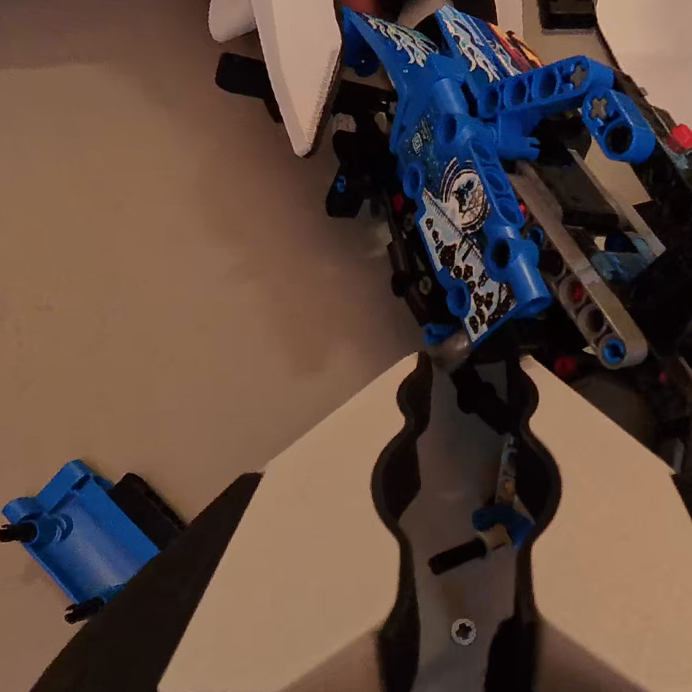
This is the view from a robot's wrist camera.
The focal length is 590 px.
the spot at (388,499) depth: 96 mm
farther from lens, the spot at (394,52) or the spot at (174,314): the spot at (174,314)
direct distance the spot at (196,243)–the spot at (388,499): 172 mm
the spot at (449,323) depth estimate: 144 mm
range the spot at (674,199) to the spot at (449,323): 57 mm
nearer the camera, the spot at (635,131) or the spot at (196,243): the spot at (635,131)
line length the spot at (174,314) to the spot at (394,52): 123 mm
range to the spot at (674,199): 110 mm
